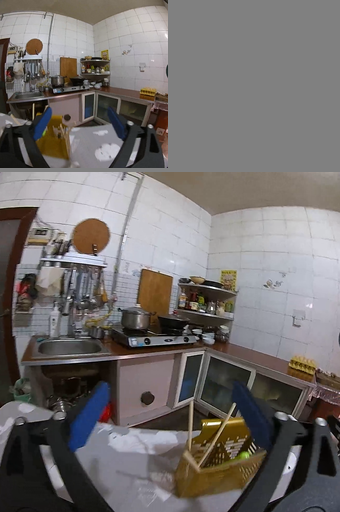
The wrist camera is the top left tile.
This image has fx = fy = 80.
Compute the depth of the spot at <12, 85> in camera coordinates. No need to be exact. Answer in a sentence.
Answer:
Measured from the camera, the spot at <12, 85> is 106 centimetres away.
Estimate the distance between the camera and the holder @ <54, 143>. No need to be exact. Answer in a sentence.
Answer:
The holder @ <54, 143> lies at roughly 18 centimetres from the camera.
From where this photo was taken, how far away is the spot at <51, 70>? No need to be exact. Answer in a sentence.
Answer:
Relative to the camera, the spot at <51, 70> sits at a depth of 154 centimetres.
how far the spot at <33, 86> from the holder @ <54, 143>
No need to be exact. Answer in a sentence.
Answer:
The estimated distance from the holder @ <54, 143> to the spot at <33, 86> is 142 centimetres.
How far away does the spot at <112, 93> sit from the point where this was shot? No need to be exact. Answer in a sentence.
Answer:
The range from the camera to the spot at <112, 93> is 124 centimetres.
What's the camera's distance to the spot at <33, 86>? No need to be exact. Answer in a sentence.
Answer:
The distance between the lens and the spot at <33, 86> is 129 centimetres.
